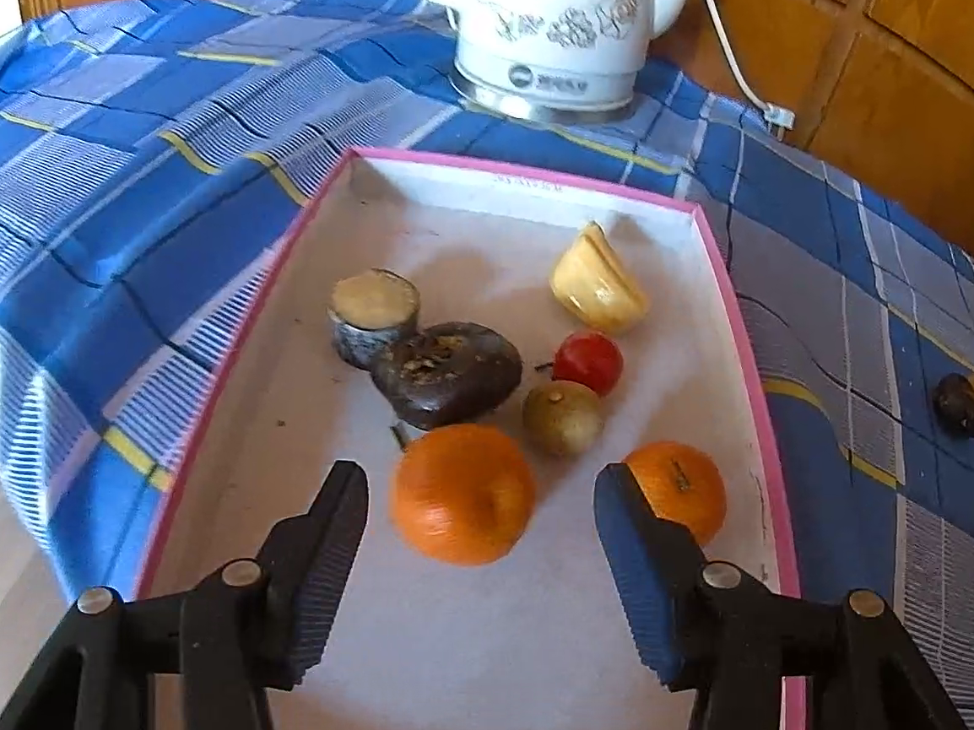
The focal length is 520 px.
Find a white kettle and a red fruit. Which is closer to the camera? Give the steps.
White kettle: at (560, 4), depth ≈ 29.4 cm
Red fruit: at (588, 359), depth ≈ 18.6 cm
Compare the depths: 18.6 < 29.4
Answer: red fruit
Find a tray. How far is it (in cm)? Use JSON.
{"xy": [475, 705], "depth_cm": 12.3}
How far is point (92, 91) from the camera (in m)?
0.37
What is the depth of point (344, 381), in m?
0.19
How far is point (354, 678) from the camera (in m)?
0.12
